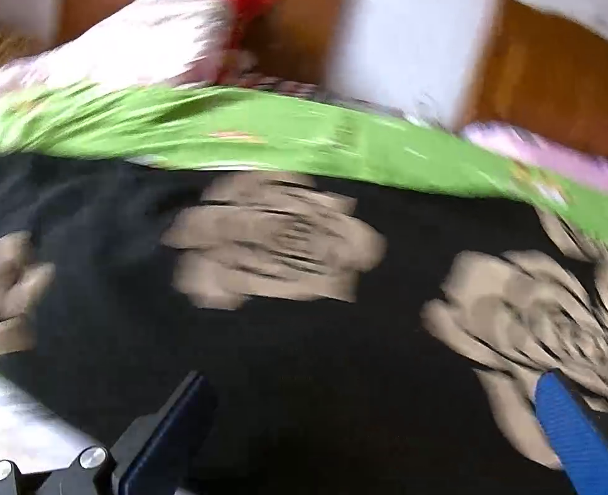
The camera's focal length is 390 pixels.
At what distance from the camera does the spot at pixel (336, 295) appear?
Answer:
7.6 in
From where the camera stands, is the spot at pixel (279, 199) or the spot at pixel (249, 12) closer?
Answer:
The spot at pixel (279, 199)
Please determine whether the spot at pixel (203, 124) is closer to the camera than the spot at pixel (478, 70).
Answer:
Yes
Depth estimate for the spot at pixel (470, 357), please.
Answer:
6.6 in
